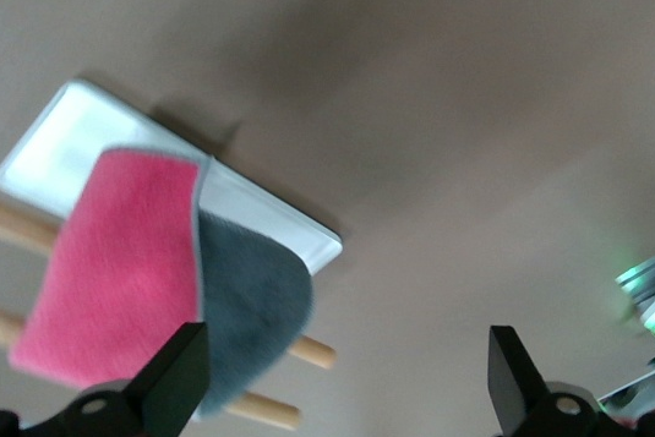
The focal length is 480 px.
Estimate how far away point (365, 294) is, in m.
0.483
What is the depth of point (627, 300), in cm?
56.4
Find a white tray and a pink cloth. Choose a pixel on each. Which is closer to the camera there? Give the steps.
White tray: at (47, 170), depth ≈ 34.3 cm
Pink cloth: at (120, 287), depth ≈ 25.2 cm
Comparison: 25.2 < 34.3
Closer to the camera: pink cloth
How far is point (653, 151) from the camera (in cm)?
42.7
